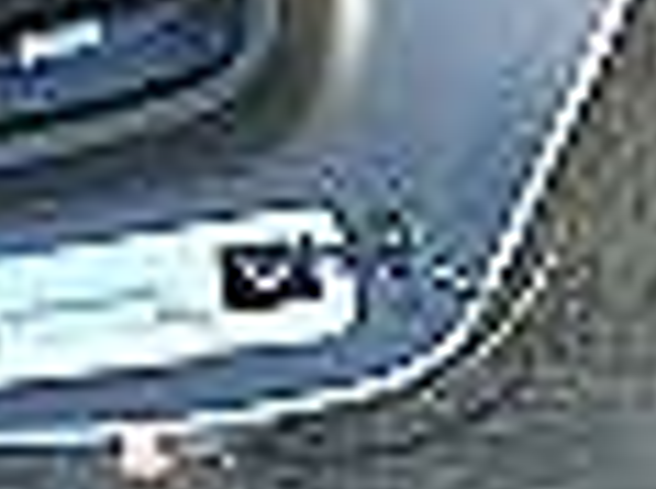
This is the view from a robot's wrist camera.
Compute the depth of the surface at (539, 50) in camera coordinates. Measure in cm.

40.5

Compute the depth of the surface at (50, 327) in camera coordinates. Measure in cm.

42.0

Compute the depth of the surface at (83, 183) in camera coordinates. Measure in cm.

42.4

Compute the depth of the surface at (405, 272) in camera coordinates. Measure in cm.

42.0

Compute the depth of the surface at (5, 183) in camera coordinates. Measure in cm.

42.7

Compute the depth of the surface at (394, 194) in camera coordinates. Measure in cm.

41.8

